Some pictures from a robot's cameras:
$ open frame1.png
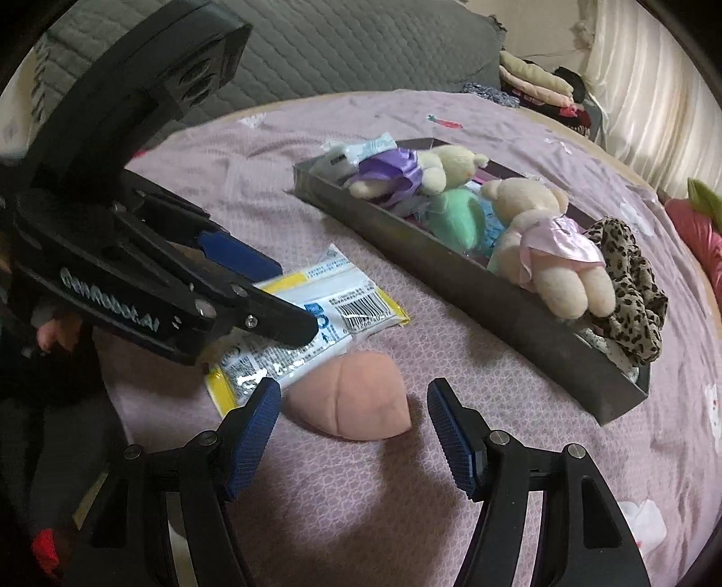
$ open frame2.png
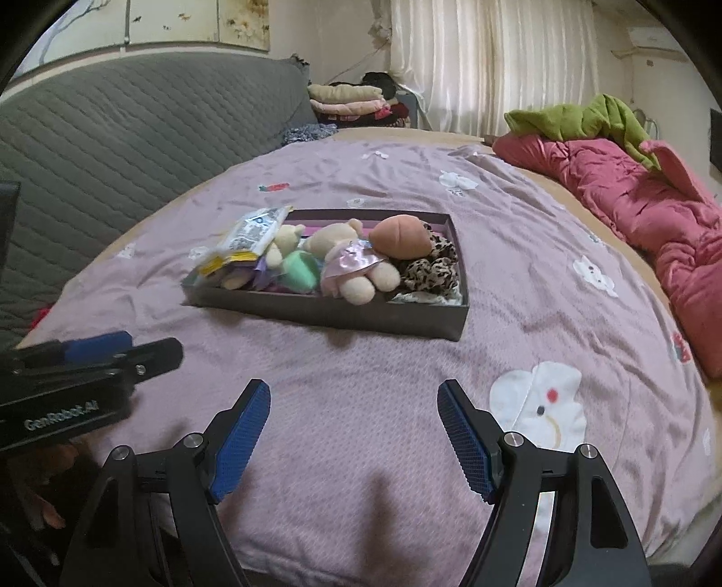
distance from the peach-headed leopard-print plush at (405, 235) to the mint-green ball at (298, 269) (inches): 4.4
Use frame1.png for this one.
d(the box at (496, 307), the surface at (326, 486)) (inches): 4.7
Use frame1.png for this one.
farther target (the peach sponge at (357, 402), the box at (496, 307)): box
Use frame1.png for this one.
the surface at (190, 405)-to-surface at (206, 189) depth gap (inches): 4.9
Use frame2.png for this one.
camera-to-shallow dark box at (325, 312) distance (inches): 9.5
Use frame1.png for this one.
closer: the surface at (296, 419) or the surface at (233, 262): surface at (296, 419)
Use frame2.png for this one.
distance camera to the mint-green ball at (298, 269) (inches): 10.5
